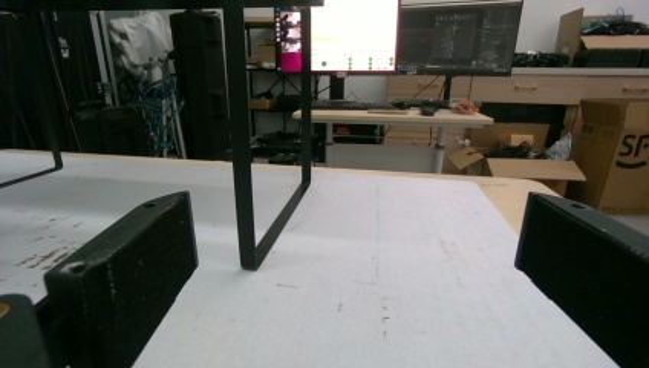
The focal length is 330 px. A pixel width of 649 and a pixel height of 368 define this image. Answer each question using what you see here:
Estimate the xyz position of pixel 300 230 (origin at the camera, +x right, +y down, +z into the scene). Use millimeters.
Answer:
(-21, 43, 301)

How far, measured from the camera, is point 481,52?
150.6 cm

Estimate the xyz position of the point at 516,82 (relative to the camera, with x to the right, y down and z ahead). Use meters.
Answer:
(1.302, -0.682, 2.237)

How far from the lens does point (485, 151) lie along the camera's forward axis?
225.4 centimetres

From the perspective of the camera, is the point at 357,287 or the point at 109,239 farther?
the point at 357,287

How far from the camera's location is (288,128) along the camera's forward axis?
343.7 cm

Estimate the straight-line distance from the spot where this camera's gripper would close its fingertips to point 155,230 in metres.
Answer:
0.06

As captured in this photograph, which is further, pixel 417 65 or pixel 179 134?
pixel 179 134

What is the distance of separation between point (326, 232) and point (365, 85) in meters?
2.86

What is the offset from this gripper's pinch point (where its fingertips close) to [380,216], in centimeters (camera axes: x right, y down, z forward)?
(4.7, 2.7, 21.7)

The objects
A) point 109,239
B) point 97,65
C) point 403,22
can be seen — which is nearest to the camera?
point 109,239

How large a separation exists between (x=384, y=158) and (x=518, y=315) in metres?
1.62

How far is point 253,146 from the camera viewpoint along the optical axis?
324.0 cm

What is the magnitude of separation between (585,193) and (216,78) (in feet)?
8.59

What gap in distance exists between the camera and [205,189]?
39.9 cm

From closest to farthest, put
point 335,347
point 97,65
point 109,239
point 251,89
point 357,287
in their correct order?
point 109,239
point 335,347
point 357,287
point 97,65
point 251,89

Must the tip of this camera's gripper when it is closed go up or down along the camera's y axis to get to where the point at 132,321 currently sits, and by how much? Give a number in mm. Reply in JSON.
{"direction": "down", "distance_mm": 20}

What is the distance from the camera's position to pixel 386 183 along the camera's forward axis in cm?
42.9

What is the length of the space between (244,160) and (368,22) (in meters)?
1.57

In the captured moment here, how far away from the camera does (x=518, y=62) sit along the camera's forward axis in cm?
239.5

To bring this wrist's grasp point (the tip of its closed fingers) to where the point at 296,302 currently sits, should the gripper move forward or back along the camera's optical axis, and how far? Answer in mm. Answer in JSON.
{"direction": "forward", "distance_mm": 95}

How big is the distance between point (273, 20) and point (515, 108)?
2.07 m

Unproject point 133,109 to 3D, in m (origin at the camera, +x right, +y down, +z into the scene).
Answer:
(-1.149, -0.442, 1.997)

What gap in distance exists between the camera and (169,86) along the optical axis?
2318mm

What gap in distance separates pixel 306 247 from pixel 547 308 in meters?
0.17

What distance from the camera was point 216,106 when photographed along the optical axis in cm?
249.7

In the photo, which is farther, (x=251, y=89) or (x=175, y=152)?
(x=251, y=89)
